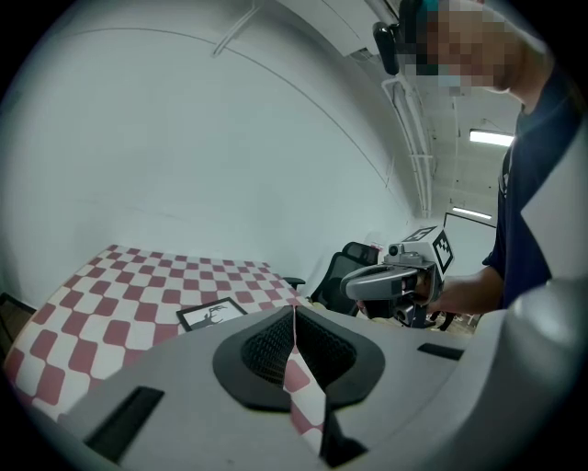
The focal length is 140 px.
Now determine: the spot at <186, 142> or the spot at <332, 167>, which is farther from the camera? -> The spot at <332, 167>
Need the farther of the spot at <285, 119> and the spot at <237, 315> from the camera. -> The spot at <285, 119>
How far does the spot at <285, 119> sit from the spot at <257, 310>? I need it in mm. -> 1162 mm
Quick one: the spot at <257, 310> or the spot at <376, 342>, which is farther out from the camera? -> The spot at <257, 310>
